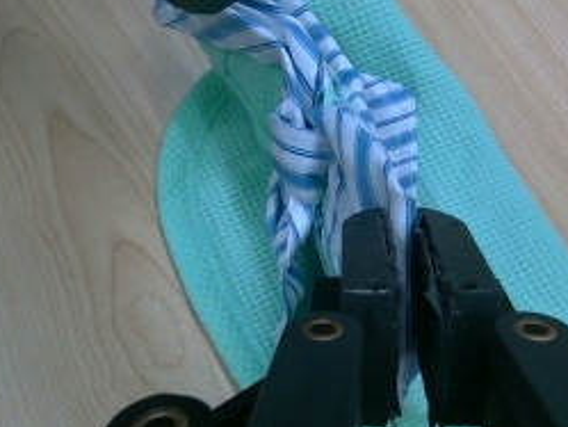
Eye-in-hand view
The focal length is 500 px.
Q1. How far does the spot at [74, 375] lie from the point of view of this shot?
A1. Approximately 0.150 m.

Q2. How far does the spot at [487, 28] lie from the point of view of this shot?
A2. Approximately 0.223 m.

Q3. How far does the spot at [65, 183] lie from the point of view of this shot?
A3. Approximately 0.178 m.

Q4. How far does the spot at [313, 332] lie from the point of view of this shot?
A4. Approximately 0.066 m.

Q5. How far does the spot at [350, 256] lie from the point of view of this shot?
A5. Approximately 0.077 m.

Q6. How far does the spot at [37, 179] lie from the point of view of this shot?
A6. Approximately 0.178 m.

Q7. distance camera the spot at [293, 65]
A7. Roughly 0.109 m from the viewpoint.

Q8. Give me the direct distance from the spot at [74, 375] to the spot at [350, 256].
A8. Just about 0.108 m.

